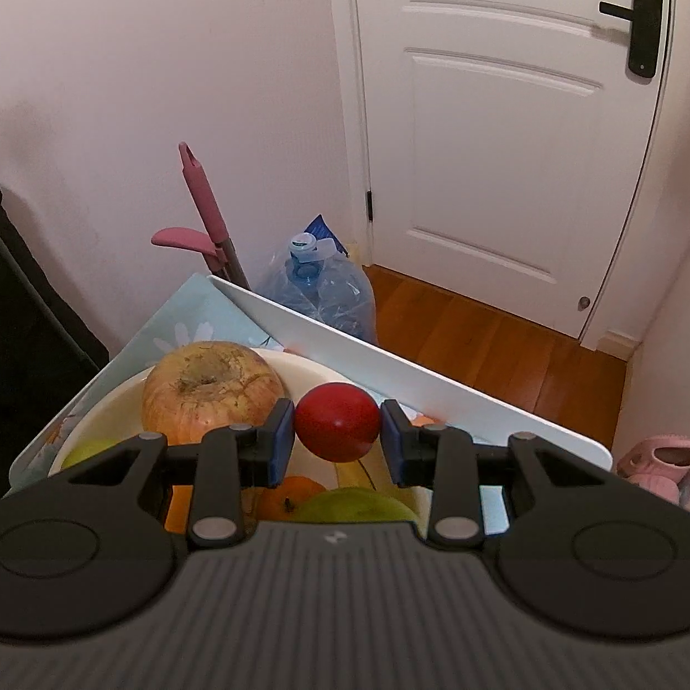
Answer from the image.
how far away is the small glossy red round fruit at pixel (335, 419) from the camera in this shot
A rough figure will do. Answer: 13 cm.
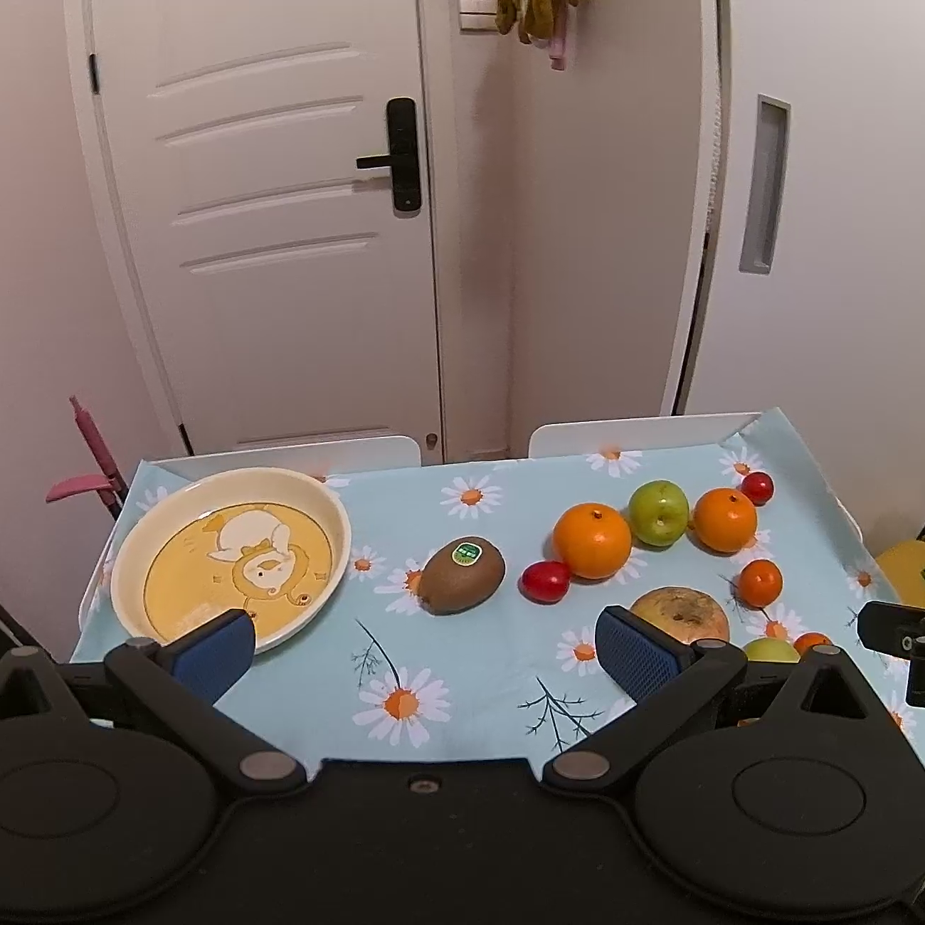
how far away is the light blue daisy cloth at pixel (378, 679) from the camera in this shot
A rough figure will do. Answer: 34 cm.
